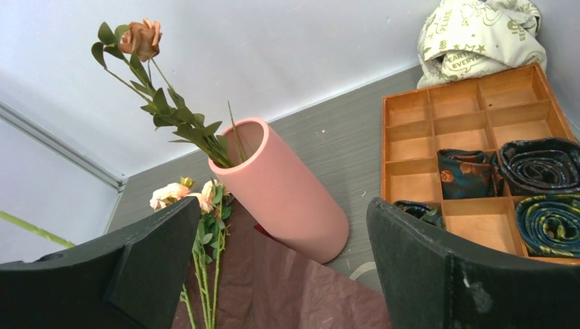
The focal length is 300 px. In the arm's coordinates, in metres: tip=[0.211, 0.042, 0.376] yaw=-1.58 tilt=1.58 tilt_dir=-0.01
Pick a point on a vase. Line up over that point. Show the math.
Vase: pixel (271, 181)
Going straight down, the gripper lands: below the picture
Gap right in the picture ≈ -0.085 m
Gap up in the picture ≈ 0.136 m
Picture right, in the arm's axes = (cos(yaw), sin(yaw)) = (cos(-1.58), sin(-1.58)) = (-0.009, -1.000)
Picture up, in the arm's axes = (-sin(yaw), cos(yaw)) = (1.000, -0.009)
Move = gap right × picture right + gap up × picture up = -0.085 × (-0.009, -1.000) + 0.136 × (1.000, -0.009) = (0.137, 0.084) m
Target = tip + move = (0.211, 0.042) + (0.137, 0.084) = (0.348, 0.126) m
Length of the move = √(0.137² + 0.084²) = 0.161 m
Lined up before moving (within 0.02 m)? 0.161 ≥ 0.02, so no
